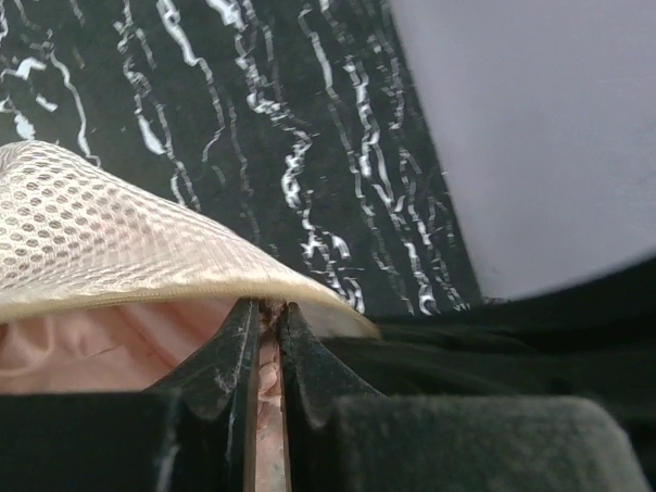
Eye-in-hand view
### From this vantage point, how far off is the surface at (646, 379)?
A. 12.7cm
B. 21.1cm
A

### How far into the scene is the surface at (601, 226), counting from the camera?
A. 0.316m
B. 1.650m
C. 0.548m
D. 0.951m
C

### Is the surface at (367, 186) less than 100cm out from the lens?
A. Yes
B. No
A

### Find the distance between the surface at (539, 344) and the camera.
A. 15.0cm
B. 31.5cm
A

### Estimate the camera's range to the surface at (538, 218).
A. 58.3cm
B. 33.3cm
A

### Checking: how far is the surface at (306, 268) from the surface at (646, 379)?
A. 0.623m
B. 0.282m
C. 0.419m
B

